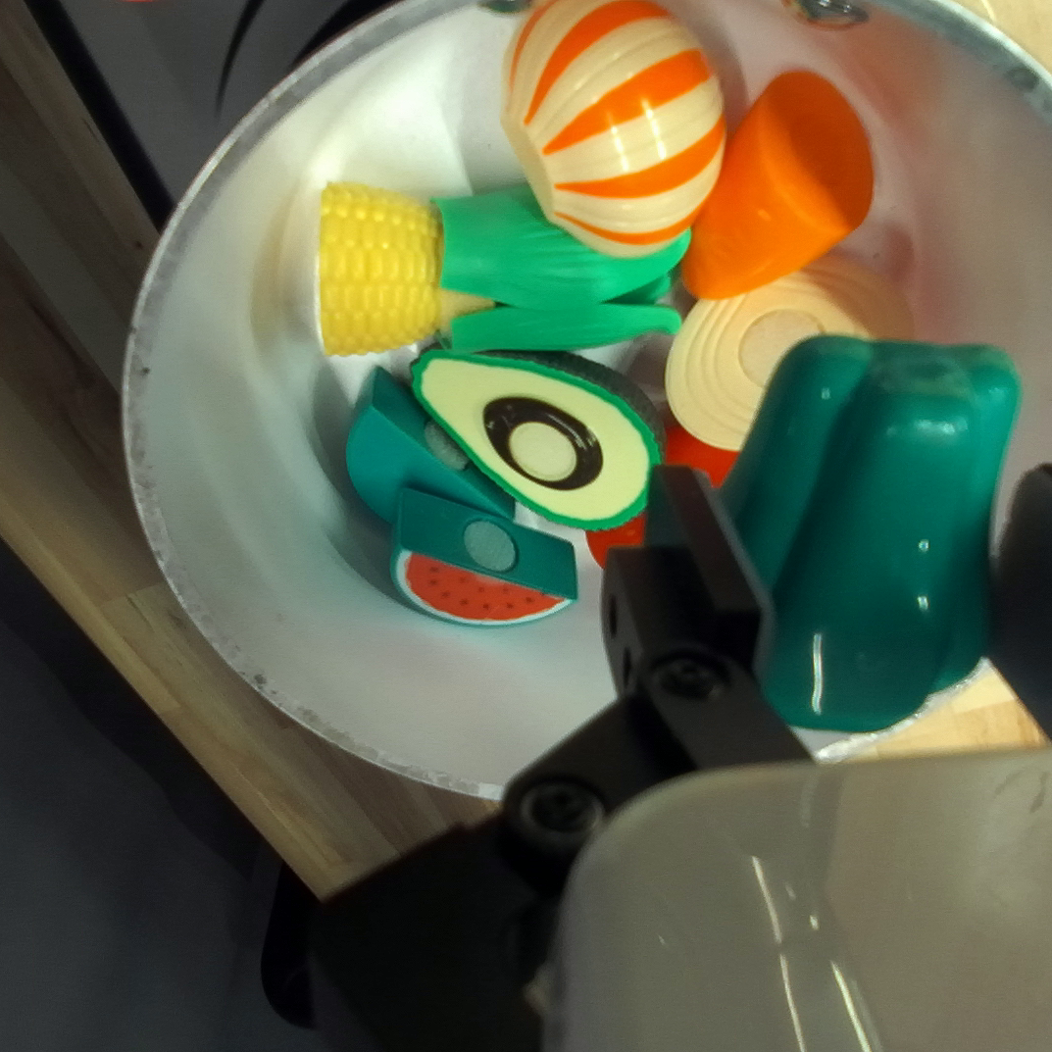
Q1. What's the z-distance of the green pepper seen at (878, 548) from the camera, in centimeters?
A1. 14.1

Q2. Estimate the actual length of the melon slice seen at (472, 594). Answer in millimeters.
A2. 50

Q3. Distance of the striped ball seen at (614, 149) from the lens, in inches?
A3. 7.8

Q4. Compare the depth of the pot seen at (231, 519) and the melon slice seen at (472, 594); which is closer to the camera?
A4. pot

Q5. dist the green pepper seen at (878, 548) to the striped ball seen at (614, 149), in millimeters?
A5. 98

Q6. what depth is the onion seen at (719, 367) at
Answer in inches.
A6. 9.5

